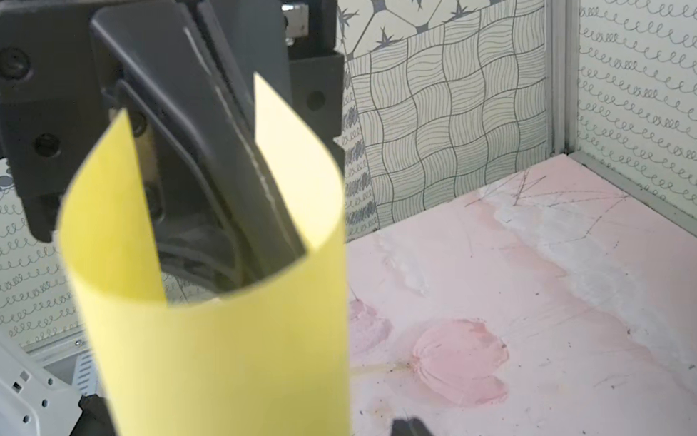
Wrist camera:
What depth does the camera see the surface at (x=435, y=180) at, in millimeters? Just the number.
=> 858
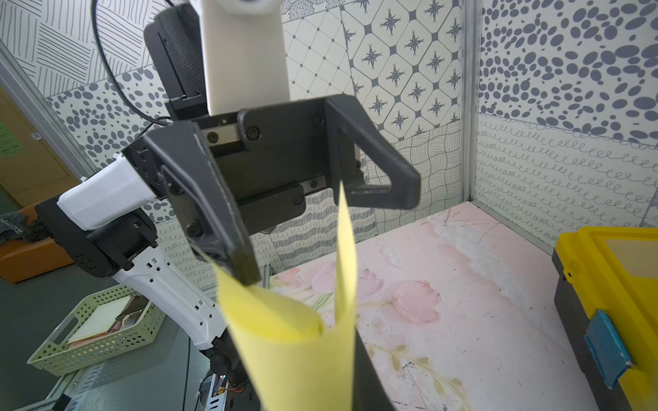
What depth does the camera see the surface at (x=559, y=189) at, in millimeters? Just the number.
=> 519
